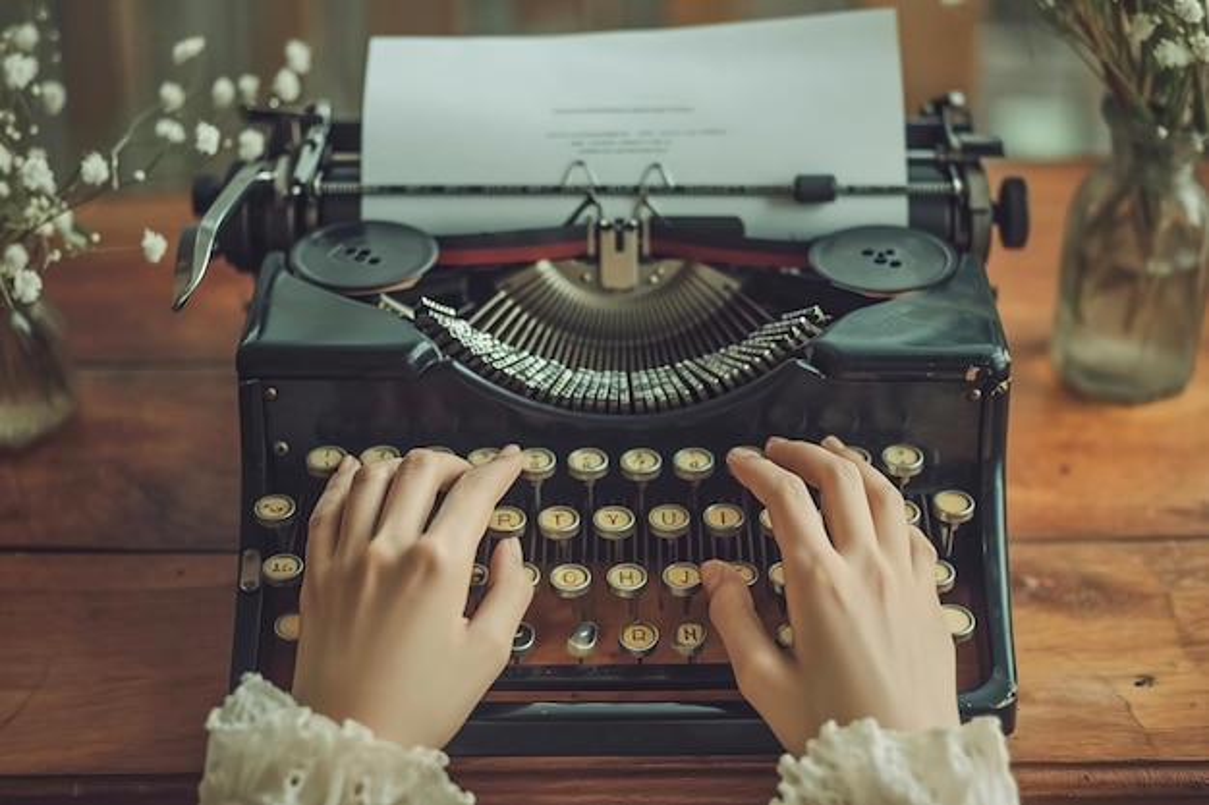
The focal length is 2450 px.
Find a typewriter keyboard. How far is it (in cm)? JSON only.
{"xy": [624, 566], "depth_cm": 91.9}
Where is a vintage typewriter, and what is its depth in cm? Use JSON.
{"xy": [622, 412], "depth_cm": 93.6}
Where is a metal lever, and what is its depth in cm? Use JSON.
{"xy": [209, 230], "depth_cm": 94.3}
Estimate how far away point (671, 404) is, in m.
0.94
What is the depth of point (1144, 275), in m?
1.06
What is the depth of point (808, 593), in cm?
82.9
